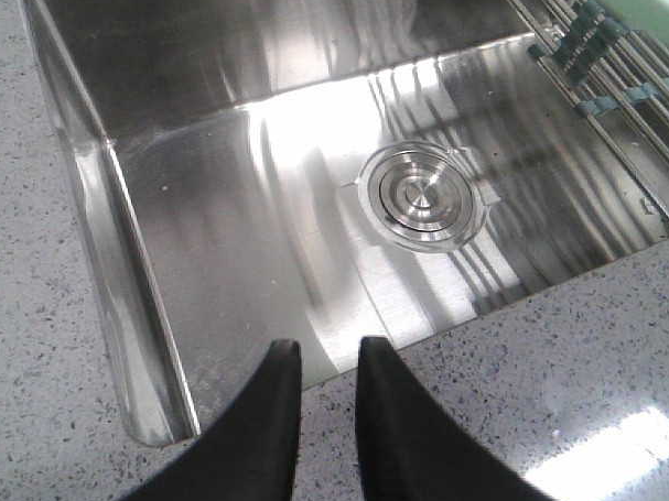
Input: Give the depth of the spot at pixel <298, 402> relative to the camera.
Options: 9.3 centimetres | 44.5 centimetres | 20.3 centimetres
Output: 9.3 centimetres
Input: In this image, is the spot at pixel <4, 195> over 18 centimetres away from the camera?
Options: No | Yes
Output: Yes
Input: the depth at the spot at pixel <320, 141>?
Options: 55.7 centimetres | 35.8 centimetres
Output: 55.7 centimetres
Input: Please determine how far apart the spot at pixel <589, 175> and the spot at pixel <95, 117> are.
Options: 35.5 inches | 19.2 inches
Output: 19.2 inches
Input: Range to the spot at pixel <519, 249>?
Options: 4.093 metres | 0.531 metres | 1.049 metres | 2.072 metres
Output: 0.531 metres
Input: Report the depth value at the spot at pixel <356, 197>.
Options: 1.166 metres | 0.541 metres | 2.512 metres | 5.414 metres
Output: 0.541 metres
